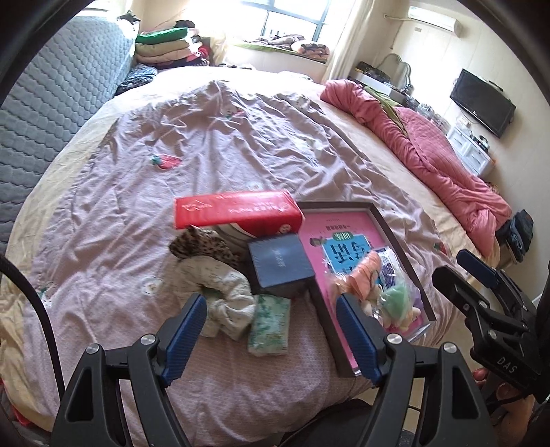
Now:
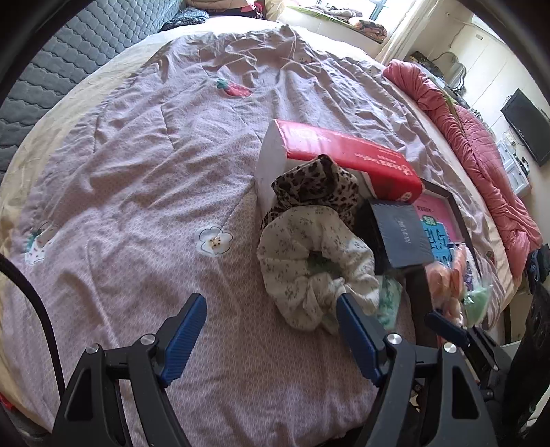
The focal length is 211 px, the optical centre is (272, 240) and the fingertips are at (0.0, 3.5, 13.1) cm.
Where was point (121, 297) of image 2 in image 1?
[101, 324]
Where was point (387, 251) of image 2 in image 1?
[258, 276]
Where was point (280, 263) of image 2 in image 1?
[184, 294]
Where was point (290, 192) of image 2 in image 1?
[179, 251]
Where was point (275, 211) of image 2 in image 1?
[179, 263]
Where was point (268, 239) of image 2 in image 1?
[176, 281]
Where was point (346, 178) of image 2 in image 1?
[206, 236]
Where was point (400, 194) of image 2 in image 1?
[277, 228]
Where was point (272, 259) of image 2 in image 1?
[181, 292]
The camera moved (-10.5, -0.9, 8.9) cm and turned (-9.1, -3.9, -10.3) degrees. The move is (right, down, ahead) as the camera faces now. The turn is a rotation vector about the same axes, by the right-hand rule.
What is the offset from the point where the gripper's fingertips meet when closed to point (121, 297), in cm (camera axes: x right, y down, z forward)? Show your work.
Match in image 1: (101, 324)
Lens distortion: too large to triangulate
Depth by eye ≈ 13.6 cm
Right of the camera ≈ -12.5 cm
Down from the camera ≈ 4.7 cm
From the fingertips = (right, down, depth) − fingertips = (-12.5, 4.7, 13.6) − (0.0, 3.5, 13.1) = (-12.5, 1.2, 0.5) cm
Between the fingers? no
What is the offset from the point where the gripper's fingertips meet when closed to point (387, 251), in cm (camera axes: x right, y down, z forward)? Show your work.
Match in image 1: (258, 276)
Lens distortion: too large to triangulate
Depth by eye ≈ 16.7 cm
Right of the camera ≈ 10.2 cm
Down from the camera ≈ 1.0 cm
From the fingertips = (right, down, depth) − fingertips = (10.2, 1.0, 16.7) − (0.0, 3.5, 13.1) = (10.2, -2.5, 3.6) cm
Between the fingers? no
